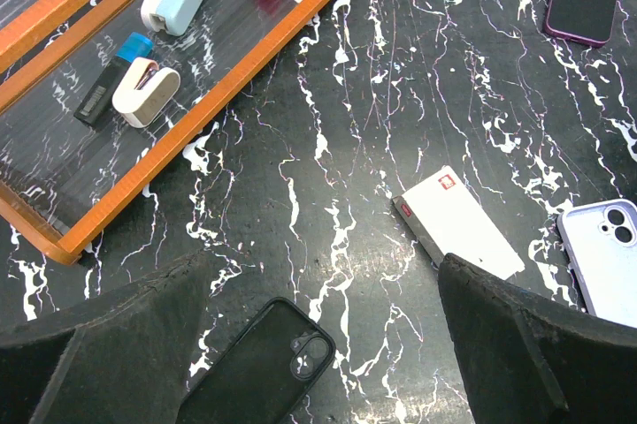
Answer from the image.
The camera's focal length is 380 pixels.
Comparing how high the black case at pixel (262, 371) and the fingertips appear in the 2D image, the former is lower.
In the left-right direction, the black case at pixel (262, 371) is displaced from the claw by 55 mm to the left.
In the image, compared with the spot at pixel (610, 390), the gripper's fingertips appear higher.
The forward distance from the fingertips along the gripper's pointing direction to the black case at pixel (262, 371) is 25 mm.
